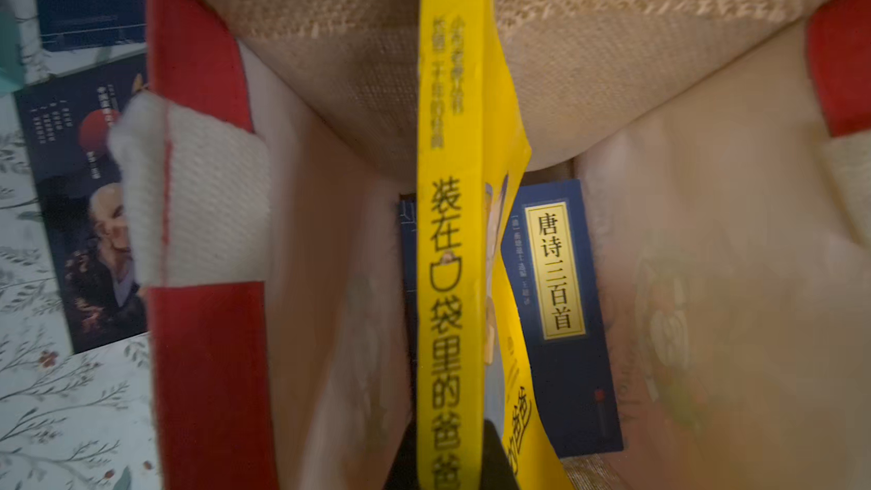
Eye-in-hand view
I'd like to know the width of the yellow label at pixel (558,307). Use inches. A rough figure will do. Around 1 in.
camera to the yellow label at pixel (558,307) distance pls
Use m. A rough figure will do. Around 0.22 m.
